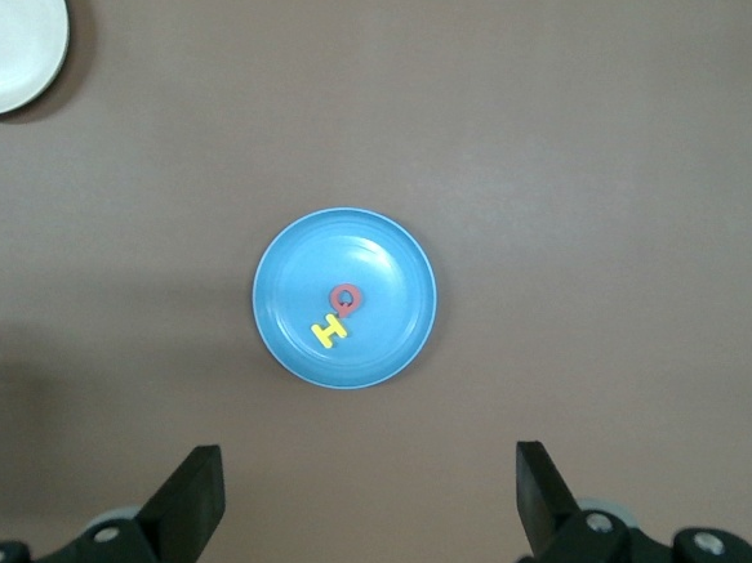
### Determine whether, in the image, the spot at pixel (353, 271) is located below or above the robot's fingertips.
above

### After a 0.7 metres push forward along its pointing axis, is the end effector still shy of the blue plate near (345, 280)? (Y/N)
N

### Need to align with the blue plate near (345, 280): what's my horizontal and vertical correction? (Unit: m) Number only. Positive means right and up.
-0.051, 0.002

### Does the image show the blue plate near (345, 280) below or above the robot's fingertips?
above

